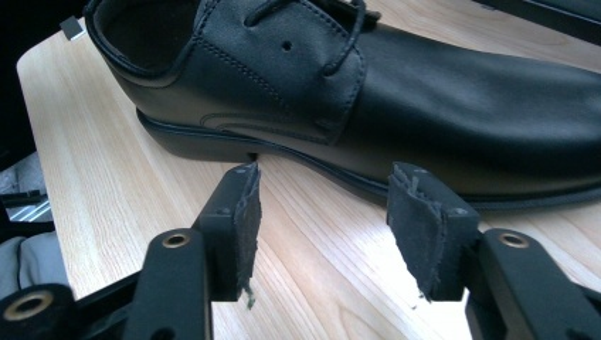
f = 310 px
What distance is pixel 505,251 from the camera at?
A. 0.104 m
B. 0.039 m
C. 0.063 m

C

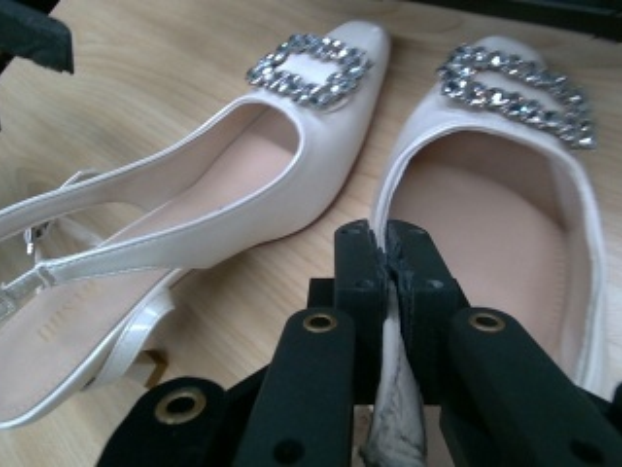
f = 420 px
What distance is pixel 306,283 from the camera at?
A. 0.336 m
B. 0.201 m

B

